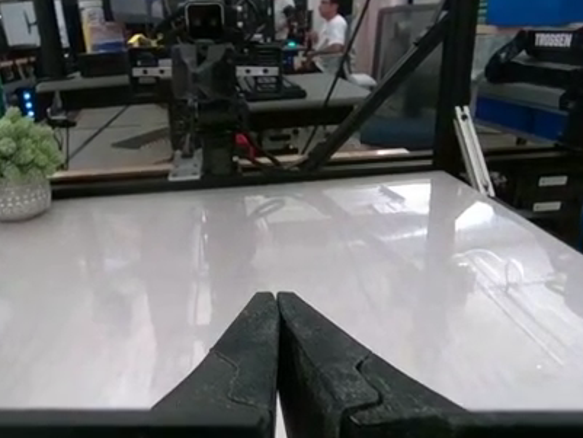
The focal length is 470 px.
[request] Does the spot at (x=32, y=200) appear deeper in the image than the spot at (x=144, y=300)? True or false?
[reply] True.
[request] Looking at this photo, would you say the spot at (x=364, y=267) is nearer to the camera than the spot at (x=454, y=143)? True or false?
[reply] True.
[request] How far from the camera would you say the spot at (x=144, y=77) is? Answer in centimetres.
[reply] 55.2 cm.
